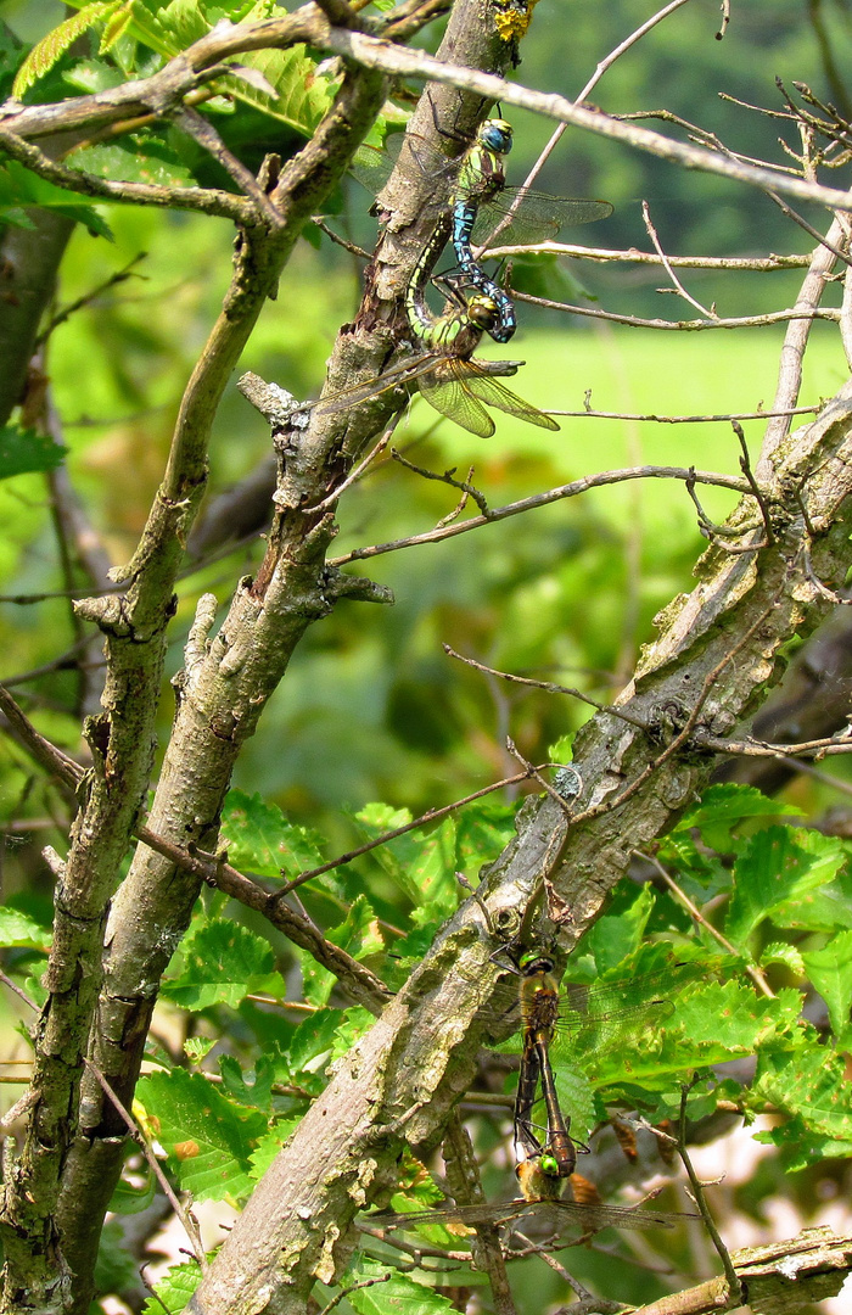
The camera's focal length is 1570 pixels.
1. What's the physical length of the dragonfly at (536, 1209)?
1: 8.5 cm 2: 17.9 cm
1
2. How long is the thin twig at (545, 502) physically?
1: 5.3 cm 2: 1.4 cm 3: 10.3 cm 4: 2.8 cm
3
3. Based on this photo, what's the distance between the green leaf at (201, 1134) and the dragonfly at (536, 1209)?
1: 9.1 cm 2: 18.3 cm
1
